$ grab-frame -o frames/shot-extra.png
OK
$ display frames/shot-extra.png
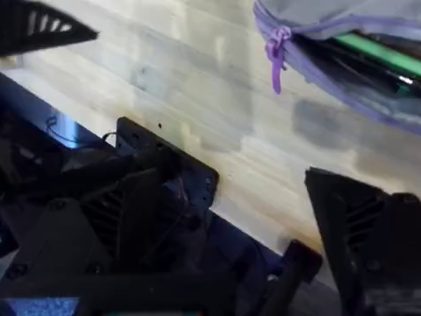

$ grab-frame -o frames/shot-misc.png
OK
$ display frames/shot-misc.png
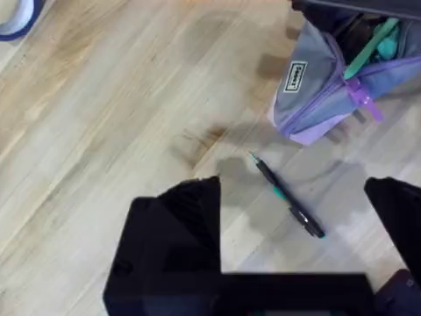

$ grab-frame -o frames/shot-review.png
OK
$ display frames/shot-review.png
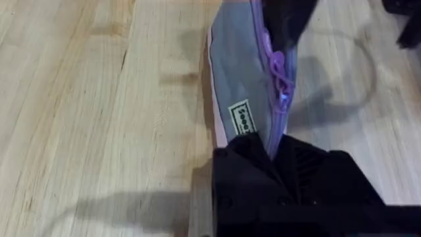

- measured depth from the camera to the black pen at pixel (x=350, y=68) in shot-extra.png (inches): 10.2
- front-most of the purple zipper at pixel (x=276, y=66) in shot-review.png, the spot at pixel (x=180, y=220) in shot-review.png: purple zipper at pixel (x=276, y=66) in shot-review.png
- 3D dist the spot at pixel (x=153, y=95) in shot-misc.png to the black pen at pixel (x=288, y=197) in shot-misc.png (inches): 9.3
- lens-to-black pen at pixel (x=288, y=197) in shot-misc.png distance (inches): 16.5
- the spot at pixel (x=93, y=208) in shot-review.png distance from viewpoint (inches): 8.8
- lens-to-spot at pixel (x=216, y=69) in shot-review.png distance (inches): 9.5
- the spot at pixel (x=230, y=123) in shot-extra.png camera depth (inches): 16.3
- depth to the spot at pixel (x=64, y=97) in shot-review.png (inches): 10.3
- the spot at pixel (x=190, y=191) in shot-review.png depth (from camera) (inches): 9.5
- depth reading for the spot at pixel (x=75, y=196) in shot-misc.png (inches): 18.8
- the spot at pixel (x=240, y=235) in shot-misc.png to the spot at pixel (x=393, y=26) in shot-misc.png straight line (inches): 12.2
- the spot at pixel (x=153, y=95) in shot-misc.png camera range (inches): 18.0
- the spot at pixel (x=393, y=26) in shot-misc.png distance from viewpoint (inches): 13.3
